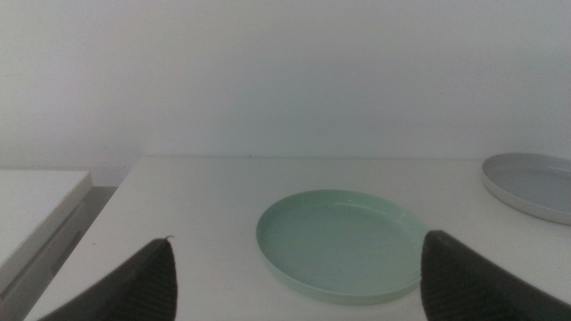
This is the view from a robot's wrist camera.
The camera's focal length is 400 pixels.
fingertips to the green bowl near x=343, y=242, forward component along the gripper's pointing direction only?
Roughly 279 mm

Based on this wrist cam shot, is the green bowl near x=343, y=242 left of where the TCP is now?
No

